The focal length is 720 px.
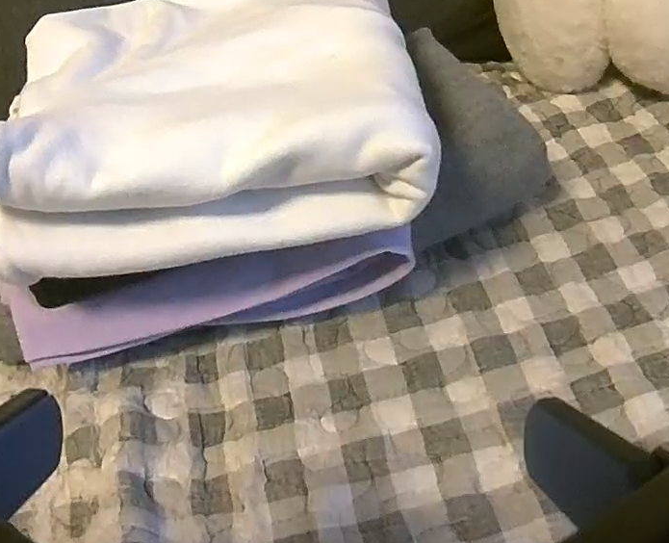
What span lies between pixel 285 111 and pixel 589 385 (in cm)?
15.7

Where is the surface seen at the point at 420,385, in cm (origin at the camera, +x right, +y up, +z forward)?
(3.4, -4.6, 28.2)

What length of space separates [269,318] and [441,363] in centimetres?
7.7

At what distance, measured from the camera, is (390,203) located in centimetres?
25.9

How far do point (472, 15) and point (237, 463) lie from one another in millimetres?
315

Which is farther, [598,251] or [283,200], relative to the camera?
[598,251]

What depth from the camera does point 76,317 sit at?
11.71 inches

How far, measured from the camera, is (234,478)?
26.6 cm

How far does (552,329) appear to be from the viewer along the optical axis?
0.953 ft

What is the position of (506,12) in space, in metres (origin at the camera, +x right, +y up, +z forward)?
(0.106, 0.155, 0.403)

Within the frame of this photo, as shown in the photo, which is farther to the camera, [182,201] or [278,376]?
[278,376]

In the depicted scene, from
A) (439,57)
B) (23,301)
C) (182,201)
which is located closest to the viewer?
(182,201)

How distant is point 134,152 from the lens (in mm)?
243

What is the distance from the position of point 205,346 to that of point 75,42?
0.154 meters

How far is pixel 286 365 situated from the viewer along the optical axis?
0.303m

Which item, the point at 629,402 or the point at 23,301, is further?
the point at 23,301

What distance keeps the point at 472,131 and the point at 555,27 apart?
106 mm

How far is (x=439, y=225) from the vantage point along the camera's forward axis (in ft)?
1.059

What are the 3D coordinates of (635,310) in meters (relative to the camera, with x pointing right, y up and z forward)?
(0.130, -0.018, 0.289)

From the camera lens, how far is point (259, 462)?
0.880ft

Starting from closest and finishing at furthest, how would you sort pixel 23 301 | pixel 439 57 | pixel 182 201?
1. pixel 182 201
2. pixel 23 301
3. pixel 439 57

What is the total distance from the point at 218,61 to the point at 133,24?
0.230ft

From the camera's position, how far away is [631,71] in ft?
1.217
